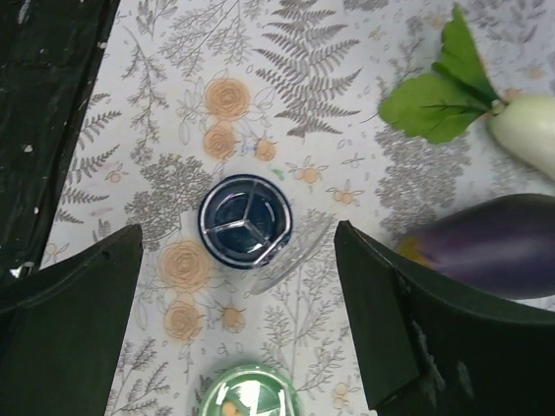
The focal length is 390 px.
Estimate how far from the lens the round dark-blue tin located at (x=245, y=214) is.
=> 31.1 centimetres.
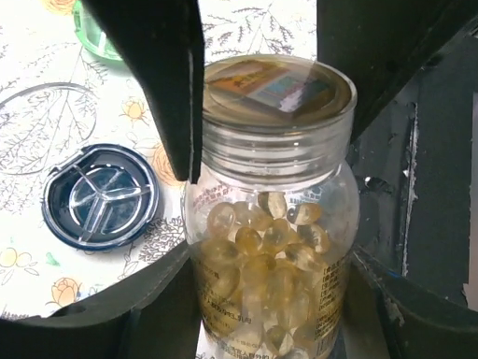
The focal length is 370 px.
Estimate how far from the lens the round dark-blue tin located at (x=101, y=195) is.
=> 25.1 centimetres.
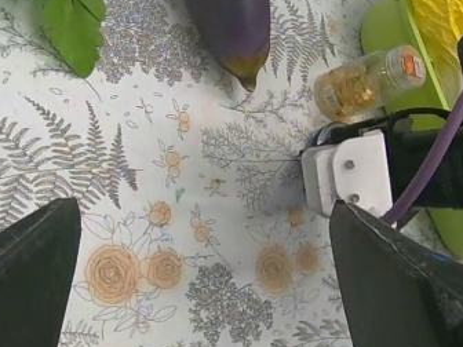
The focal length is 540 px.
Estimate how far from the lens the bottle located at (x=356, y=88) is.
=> 50.1 centimetres.
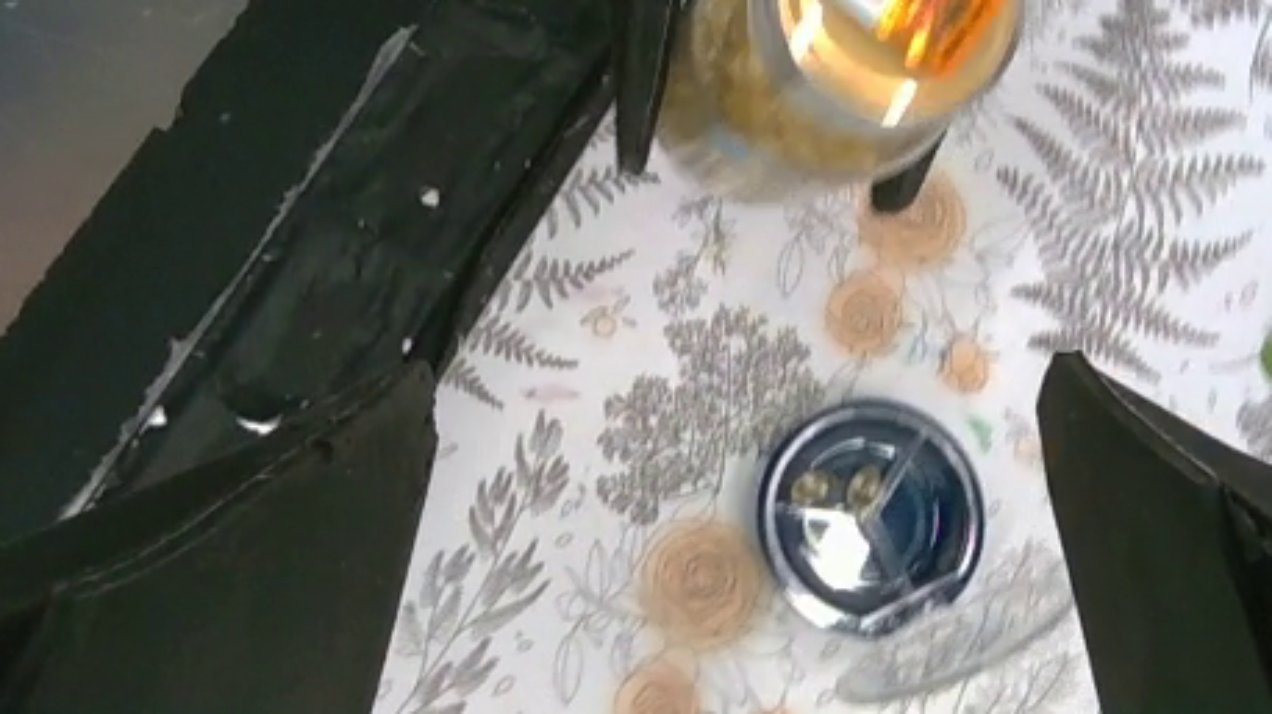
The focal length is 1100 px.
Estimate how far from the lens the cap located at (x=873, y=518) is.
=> 35.6 centimetres.
